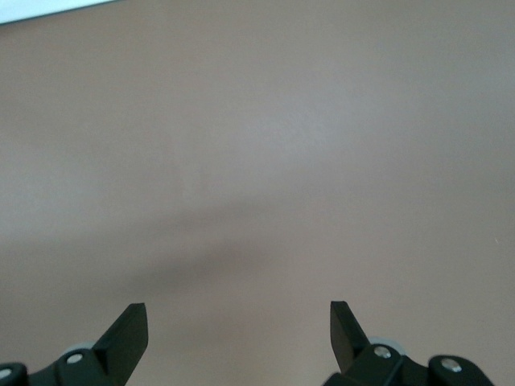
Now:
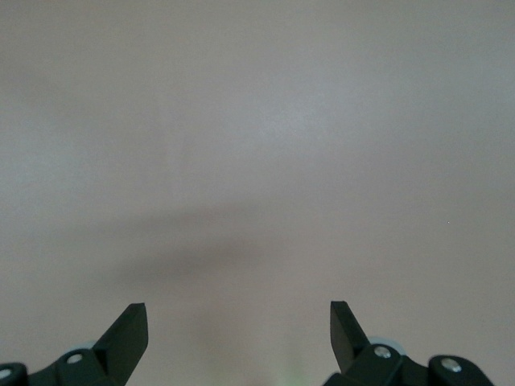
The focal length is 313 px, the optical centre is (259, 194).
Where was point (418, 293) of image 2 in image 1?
[469, 323]
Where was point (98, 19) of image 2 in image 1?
[100, 53]
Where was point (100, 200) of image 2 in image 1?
[114, 245]
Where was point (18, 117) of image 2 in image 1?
[21, 163]
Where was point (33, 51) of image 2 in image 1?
[34, 92]
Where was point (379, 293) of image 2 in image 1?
[425, 326]
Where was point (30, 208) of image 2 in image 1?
[40, 259]
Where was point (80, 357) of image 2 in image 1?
on the gripper
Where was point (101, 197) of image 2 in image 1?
[114, 242]
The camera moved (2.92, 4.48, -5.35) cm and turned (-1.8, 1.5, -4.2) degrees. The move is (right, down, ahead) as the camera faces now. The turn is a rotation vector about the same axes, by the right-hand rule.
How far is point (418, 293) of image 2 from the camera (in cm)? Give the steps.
Same point in image 1: (469, 323)
Lens distortion: small
Corrected for the turn = (469, 323) rotated by (1.8, -1.5, 4.2) degrees = (445, 324)
Shift in y = 324 − 293 = 31 px
Pixels from centre = 324 − 194 = 130 px
Depth = (focal length × move down − pixels from centre × move ahead) / shift = (313 × 4.48 − 130 × (-5.35)) / 31 = (1402.24 − (-695.5)) / 31 = 2097.74 / 31 = 67.7 cm
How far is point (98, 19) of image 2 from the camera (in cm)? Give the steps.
Same point in image 1: (100, 53)
Lens distortion: small
Corrected for the turn = (100, 53) rotated by (1.8, -1.5, 4.2) degrees = (98, 27)
Shift in y = 27 − 19 = 8 px, too small to triangulate
Estimated depth ≈ 59.1 cm
